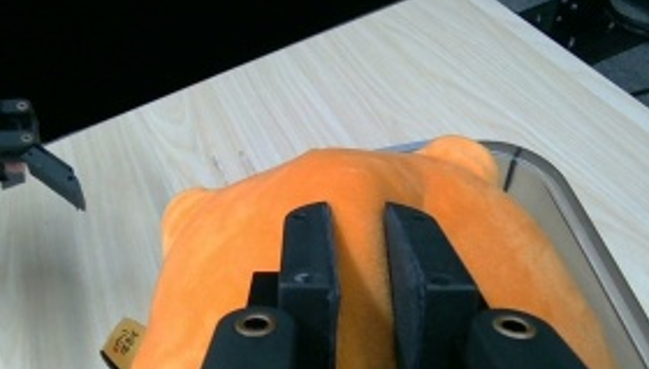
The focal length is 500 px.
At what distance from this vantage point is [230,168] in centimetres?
43.8

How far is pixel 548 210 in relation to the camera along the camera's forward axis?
23.3cm

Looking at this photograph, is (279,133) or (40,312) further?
(279,133)

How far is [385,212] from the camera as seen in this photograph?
0.100 m

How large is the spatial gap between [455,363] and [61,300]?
0.377 m

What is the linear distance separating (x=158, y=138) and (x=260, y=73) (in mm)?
123

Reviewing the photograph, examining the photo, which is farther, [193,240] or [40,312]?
[40,312]

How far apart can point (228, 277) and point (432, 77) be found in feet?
1.380

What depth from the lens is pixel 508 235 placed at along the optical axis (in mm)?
101

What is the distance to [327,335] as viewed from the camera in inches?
2.87

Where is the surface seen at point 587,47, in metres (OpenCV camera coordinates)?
(0.776, -0.403, 1.532)

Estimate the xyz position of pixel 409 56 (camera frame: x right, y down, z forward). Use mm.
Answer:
(83, -125, 505)

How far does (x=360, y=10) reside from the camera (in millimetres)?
1271

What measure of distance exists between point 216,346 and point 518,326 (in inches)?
1.62

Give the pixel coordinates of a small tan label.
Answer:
[124, 344]

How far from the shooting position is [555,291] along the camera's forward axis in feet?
0.312

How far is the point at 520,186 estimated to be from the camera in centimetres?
24.9

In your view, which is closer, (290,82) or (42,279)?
(42,279)
